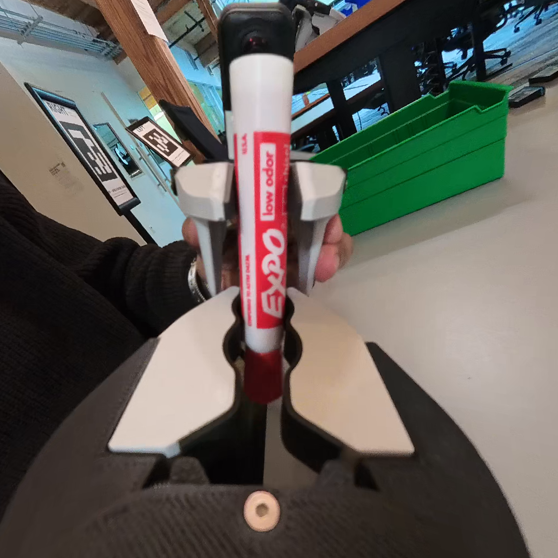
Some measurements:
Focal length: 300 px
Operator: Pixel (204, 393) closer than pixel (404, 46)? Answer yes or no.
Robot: Yes.
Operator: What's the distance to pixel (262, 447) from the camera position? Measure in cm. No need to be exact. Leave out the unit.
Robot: 25
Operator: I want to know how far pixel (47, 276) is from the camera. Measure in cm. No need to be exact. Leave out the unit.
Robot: 28
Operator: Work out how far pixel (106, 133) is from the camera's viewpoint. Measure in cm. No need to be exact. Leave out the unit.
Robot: 425
